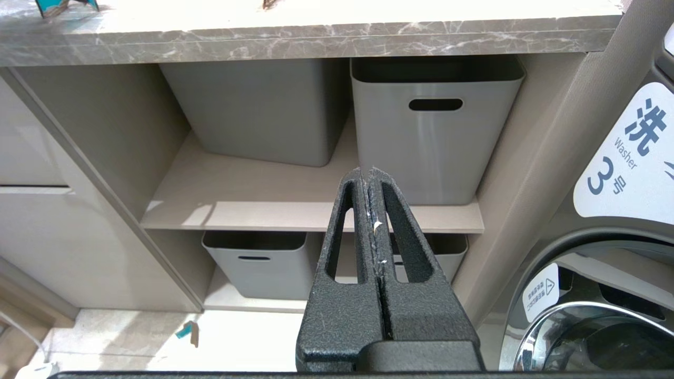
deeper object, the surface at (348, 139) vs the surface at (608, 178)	The surface at (348, 139)
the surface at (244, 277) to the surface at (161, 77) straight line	54.0cm
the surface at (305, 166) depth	82.6cm
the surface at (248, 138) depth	78.5cm
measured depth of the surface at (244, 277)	92.2cm
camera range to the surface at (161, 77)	81.2cm
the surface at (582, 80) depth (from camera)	38.7cm
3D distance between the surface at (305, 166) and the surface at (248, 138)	14.6cm
